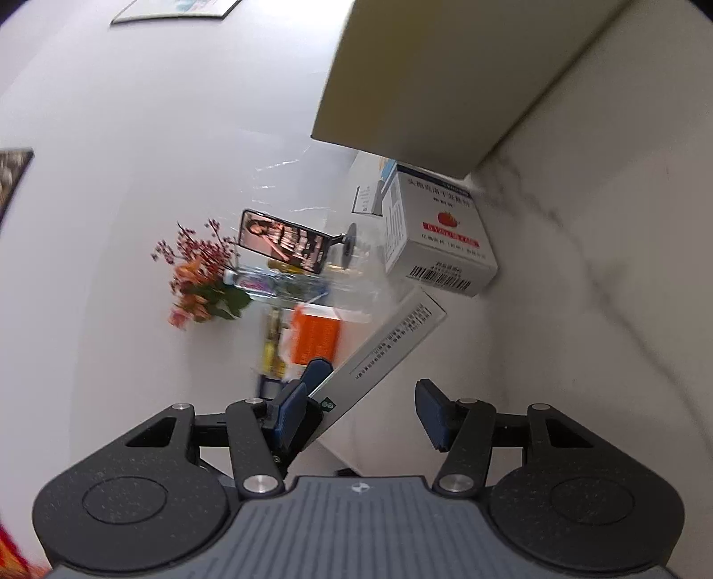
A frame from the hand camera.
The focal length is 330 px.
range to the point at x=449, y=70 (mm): 145
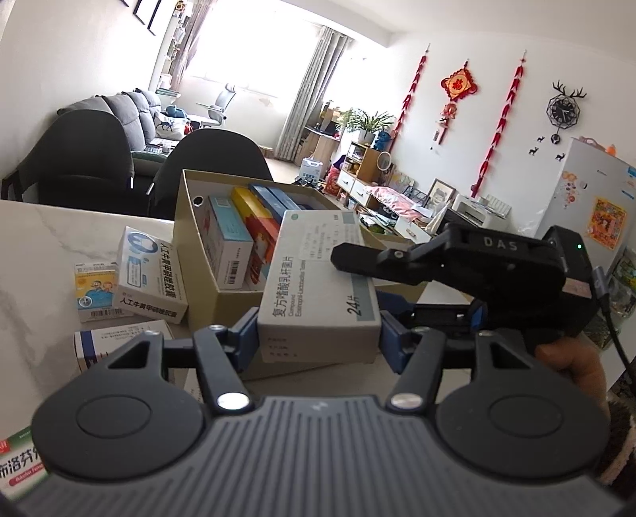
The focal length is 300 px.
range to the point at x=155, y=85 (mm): 2857
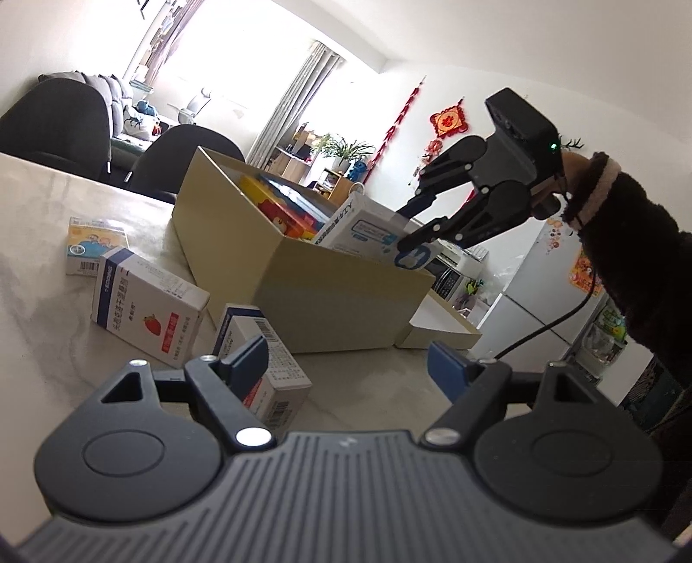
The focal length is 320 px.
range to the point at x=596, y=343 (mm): 1302
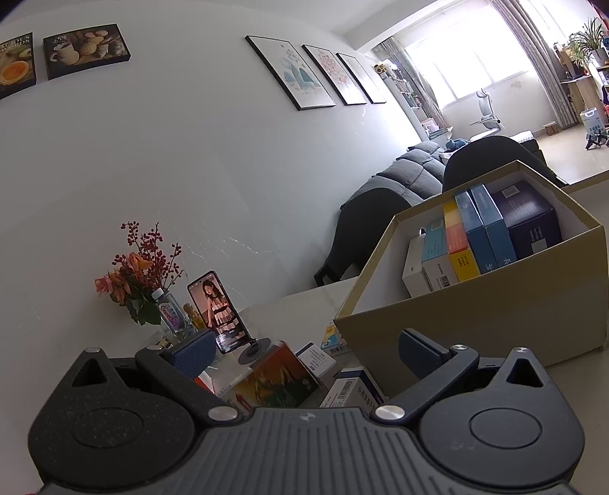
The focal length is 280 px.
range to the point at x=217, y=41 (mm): 1233
